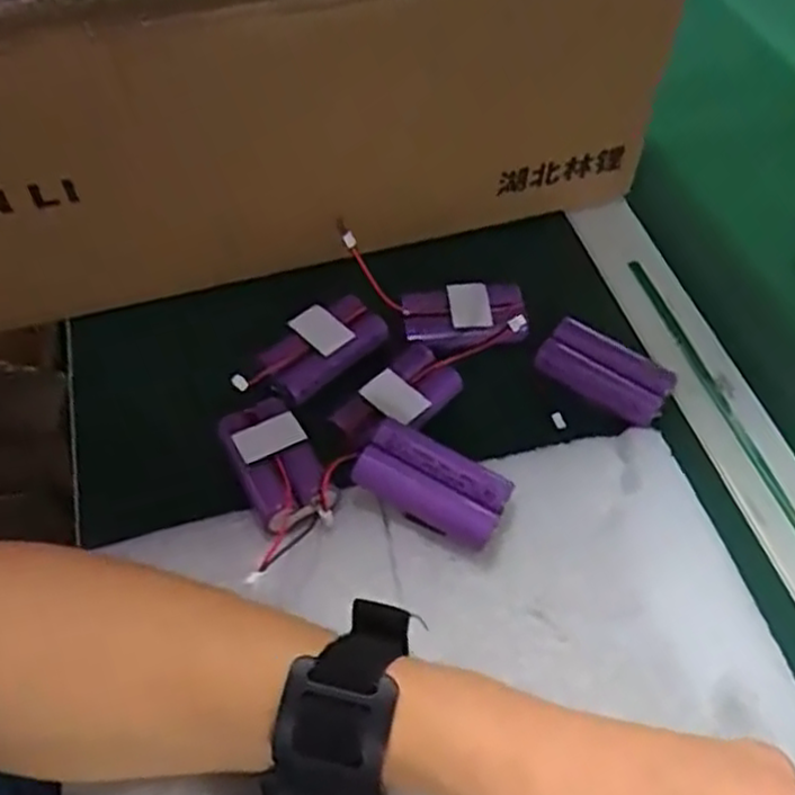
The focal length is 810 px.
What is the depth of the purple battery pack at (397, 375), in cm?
39.1
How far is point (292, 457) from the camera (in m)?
0.355
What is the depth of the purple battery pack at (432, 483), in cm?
35.5
